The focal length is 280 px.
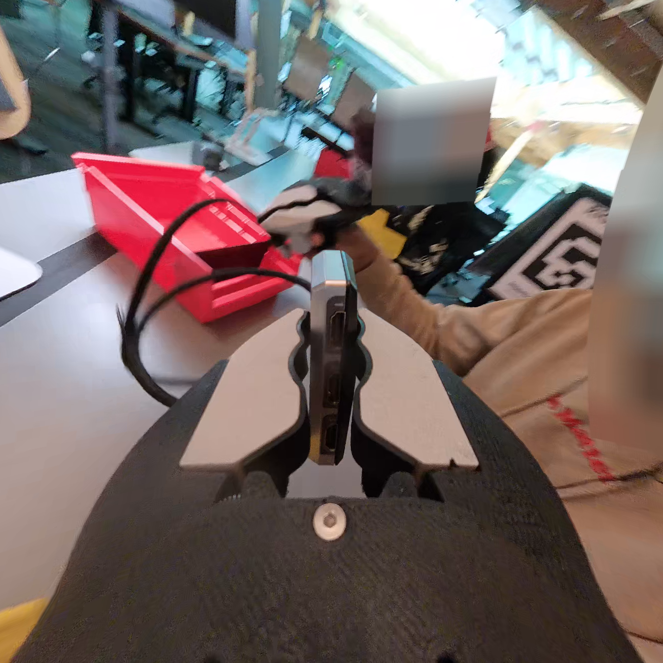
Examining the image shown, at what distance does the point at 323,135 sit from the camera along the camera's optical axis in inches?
97.85

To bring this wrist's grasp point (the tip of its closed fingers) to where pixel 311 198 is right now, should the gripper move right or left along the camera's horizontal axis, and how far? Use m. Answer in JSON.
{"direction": "left", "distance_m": 0.024}

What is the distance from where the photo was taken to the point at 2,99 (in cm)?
27.6

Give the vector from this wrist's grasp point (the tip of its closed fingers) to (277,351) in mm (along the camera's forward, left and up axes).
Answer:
(-47, 19, -16)

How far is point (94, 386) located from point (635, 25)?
610.5 centimetres

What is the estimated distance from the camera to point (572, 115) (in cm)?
454.2

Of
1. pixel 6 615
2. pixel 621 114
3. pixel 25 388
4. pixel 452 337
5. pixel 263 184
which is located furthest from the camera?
pixel 621 114

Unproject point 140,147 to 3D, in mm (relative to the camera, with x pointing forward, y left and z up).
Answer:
(2354, 1614, 1556)

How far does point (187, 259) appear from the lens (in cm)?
36.4

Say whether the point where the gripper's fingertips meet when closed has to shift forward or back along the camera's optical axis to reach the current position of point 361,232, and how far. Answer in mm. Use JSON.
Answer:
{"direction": "forward", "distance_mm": 242}

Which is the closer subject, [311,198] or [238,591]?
[238,591]

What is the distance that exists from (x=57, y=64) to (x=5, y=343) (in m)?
4.39

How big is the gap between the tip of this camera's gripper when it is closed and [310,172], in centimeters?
146.8

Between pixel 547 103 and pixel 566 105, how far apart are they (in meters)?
0.27

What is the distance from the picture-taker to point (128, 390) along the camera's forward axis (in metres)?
0.31

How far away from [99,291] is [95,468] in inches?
9.43

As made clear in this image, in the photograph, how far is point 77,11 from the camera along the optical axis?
12.899 ft

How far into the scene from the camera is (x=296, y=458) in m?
0.07

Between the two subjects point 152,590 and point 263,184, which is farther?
point 263,184

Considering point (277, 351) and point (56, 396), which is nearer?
point (277, 351)

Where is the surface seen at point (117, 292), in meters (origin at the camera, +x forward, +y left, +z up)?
(0.389, 0.298, 0.055)

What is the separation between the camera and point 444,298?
3221 mm

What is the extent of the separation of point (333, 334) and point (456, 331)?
44.6 centimetres

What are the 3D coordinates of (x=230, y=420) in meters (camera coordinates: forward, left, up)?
(0.073, 0.026, -0.023)

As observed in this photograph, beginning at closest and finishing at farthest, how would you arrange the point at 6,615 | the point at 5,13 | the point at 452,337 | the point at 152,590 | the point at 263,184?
the point at 152,590
the point at 6,615
the point at 452,337
the point at 263,184
the point at 5,13

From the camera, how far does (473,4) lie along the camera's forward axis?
12.114 ft

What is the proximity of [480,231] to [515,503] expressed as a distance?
128.2cm
